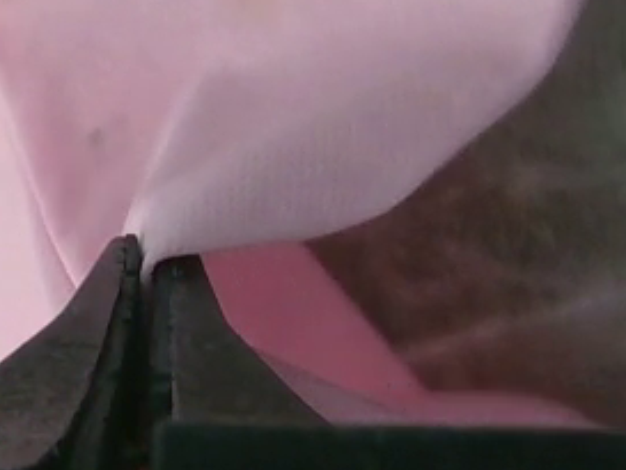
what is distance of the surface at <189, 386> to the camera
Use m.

Estimated at 0.085 meters.

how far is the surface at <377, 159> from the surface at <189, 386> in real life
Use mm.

The distance is about 111 millimeters.

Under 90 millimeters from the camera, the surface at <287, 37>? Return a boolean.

false

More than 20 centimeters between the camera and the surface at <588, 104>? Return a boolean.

false

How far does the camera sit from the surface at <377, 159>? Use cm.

Looks like 19.0 centimeters.

